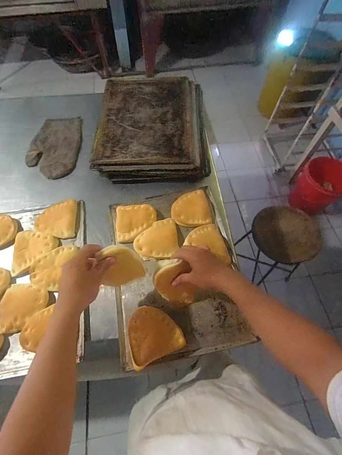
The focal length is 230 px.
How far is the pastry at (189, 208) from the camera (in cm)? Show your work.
Endpoints: (170, 215), (209, 205)
True size: about 12.0 cm
Size in the image = sqrt((209 - 170)^2 + (215 - 205)^2) = 40 px
Depth = focal length * true size / size in the image = 230 * 12.0 / 40 = 69.0 cm
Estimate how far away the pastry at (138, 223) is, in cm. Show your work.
Endpoints: (115, 220), (156, 220)
True size: about 12.2 cm
Size in the image = 156 - 115 = 41 px
Depth = focal length * true size / size in the image = 230 * 12.2 / 41 = 68.4 cm
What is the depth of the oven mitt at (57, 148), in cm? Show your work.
Endpoints: (53, 118), (53, 180)
True size: about 22.5 cm
Size in the image = 180 - 118 = 62 px
Depth = focal length * true size / size in the image = 230 * 22.5 / 62 = 83.5 cm
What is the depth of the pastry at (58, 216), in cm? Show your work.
Endpoints: (35, 219), (77, 219)
True size: about 12.5 cm
Size in the image = 77 - 35 = 42 px
Depth = focal length * true size / size in the image = 230 * 12.5 / 42 = 68.5 cm
